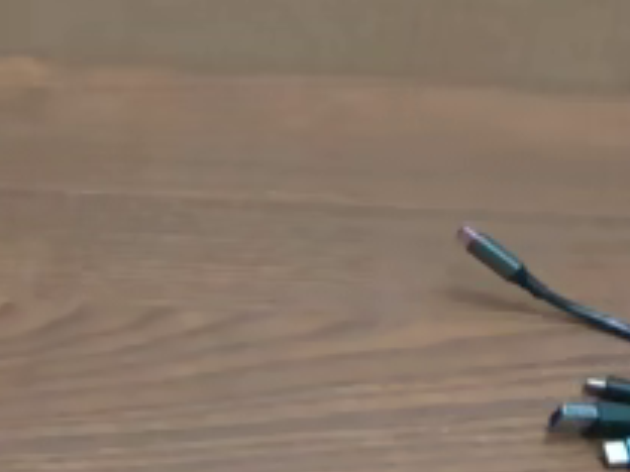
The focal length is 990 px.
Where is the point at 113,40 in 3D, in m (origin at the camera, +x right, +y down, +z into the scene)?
(-0.122, -0.118, 0.586)

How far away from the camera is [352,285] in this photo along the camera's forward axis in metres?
0.417

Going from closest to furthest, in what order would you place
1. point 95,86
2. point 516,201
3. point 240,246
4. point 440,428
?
point 440,428
point 240,246
point 516,201
point 95,86

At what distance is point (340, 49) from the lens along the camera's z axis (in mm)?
611

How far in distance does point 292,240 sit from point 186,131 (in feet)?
0.371

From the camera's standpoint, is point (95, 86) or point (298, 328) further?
point (95, 86)

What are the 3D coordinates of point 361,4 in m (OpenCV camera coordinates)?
(0.026, -0.138, 0.598)

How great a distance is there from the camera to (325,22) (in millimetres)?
601

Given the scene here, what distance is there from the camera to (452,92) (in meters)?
0.610

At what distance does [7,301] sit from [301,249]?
5.15 inches

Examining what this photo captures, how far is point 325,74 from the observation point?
0.611 meters

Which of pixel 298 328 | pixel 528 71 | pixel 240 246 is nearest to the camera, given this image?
pixel 298 328

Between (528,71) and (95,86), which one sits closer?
(95,86)

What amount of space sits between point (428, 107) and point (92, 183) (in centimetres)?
21.4

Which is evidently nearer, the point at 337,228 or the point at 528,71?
the point at 337,228

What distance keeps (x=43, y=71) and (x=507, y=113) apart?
27.2 centimetres

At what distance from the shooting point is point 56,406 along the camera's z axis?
33.1 cm

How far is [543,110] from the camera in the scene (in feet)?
1.977

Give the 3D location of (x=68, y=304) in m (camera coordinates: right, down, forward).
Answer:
(-0.098, 0.027, 0.380)

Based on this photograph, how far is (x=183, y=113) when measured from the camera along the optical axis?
0.537 meters

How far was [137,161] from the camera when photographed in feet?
1.597

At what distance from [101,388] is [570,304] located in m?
0.197

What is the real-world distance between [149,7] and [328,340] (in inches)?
11.09
